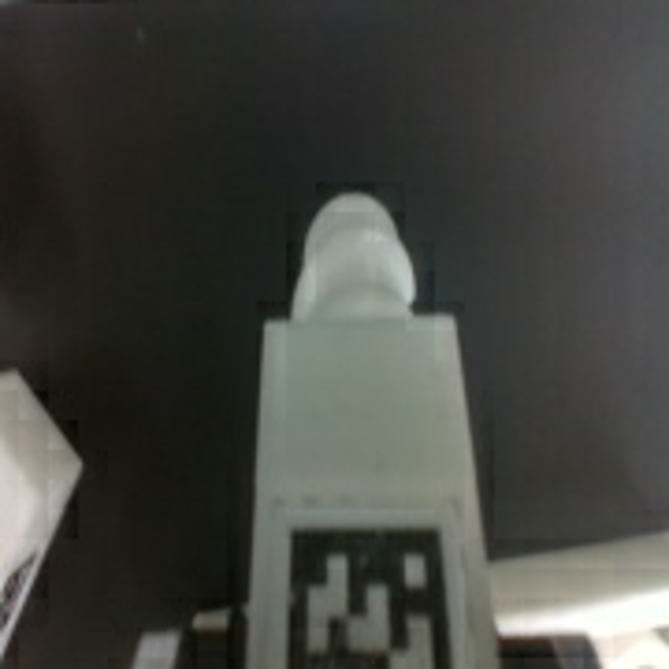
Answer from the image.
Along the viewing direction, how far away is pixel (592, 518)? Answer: ~20.1 centimetres
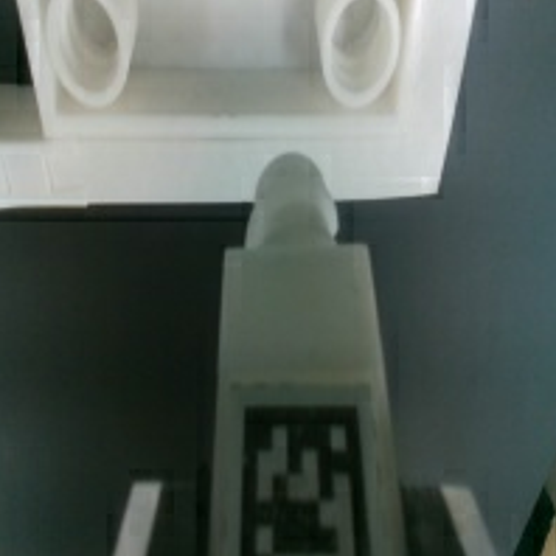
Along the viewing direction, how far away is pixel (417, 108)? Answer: ~20.2 centimetres
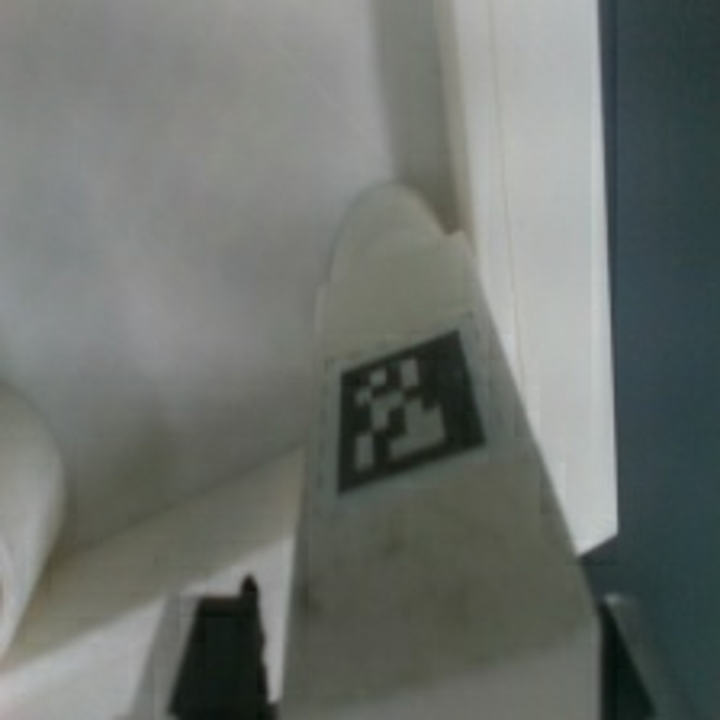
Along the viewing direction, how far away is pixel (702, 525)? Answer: ~16.6 centimetres
